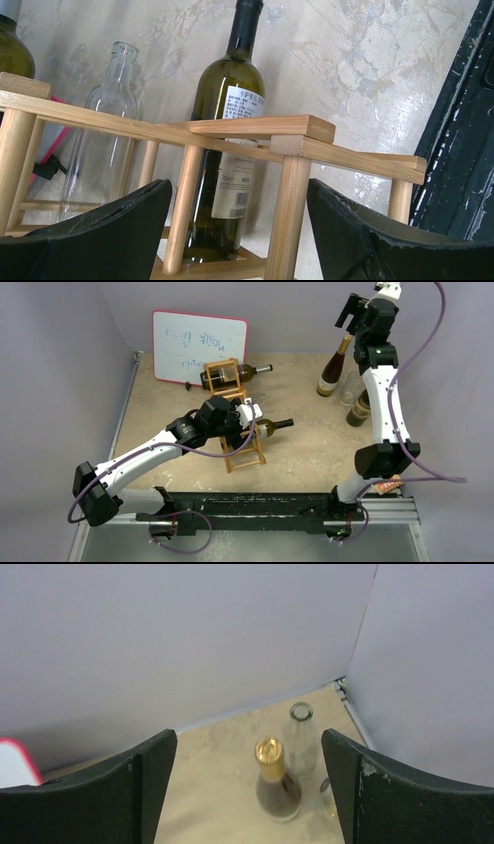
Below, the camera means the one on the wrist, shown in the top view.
(1) How far do I need to slide sideways to line up with the green wine bottle seen at (234, 178)? Measure in millimeters. A rough figure will do.
Solution: 7 mm to the left
(2) The distance from the gripper fingertips to the rack post seen at (289, 210) is what? Measure in millimeters. A rough figure will do.
Solution: 48 mm
